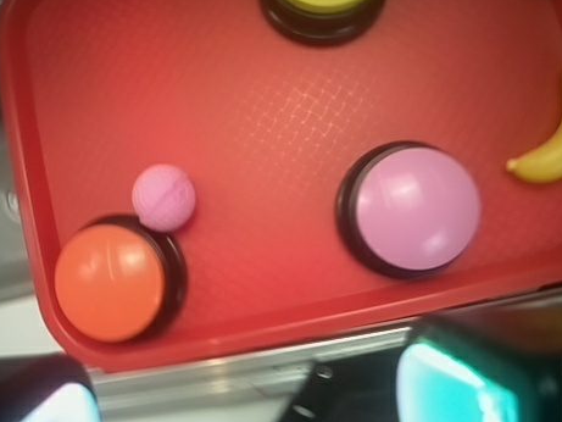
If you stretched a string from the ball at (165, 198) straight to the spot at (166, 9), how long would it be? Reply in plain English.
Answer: ~146 mm
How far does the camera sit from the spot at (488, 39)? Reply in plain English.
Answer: The depth is 278 mm.
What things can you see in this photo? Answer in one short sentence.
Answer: I can see a red tray holding a pink ball, a yellow banana-like object and orange, purple and yellow push buttons, with parts of a gripper at the bottom edge.
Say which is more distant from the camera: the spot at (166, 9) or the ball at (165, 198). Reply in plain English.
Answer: The spot at (166, 9) lies farther out.
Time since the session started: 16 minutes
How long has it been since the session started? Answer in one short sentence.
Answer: It has been 16 minutes since the session started.
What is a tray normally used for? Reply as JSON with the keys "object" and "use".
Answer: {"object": "tray", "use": "holding and carrying items"}
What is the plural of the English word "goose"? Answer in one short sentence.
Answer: The plural of "goose" is "geese".
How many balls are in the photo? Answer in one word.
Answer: One
